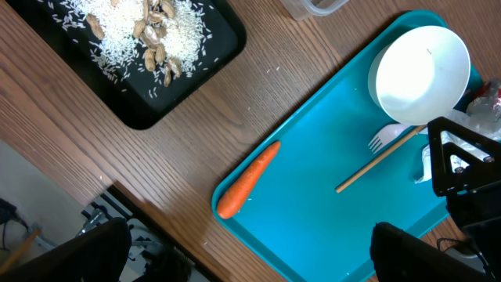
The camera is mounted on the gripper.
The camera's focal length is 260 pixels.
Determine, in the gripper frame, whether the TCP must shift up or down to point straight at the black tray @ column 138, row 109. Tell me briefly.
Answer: Go down.
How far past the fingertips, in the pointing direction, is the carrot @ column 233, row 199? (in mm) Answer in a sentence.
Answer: The approach depth from the fingertips to the carrot is about 216 millimetres.
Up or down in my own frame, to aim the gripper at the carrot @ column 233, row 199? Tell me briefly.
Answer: You'd move down.
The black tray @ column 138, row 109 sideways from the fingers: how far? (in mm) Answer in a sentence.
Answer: The sideways correction needed to align the end effector with the black tray is 153 millimetres to the left.
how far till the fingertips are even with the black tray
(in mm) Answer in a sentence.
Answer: The fingertips would draw even with the black tray after a forward move of 255 millimetres.
